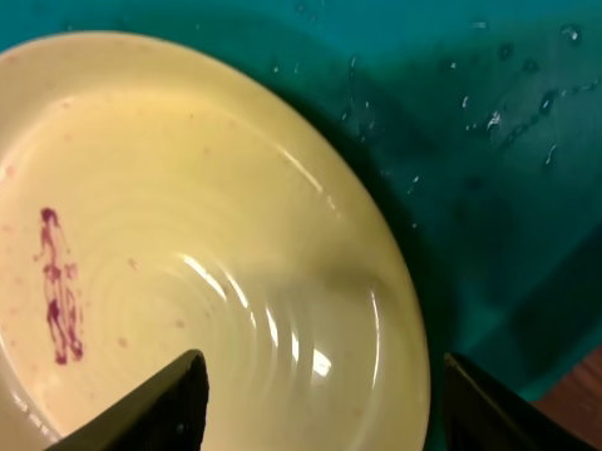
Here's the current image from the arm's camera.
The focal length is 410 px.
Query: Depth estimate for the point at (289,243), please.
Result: 4.5 in
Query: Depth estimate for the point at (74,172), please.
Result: 5.3 in
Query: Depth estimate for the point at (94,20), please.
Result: 5.2 in
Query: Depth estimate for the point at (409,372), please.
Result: 4.4 in
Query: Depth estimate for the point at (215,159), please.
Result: 4.7 in
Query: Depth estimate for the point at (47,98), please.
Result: 5.3 in
